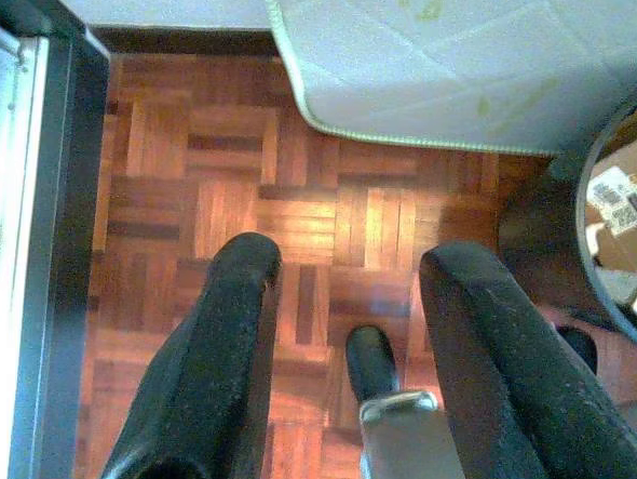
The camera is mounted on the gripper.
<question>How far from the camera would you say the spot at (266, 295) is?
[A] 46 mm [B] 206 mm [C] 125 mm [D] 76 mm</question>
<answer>D</answer>
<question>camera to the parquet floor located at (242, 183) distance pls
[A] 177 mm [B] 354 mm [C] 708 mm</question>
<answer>C</answer>
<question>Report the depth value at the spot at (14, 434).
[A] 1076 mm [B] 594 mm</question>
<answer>B</answer>
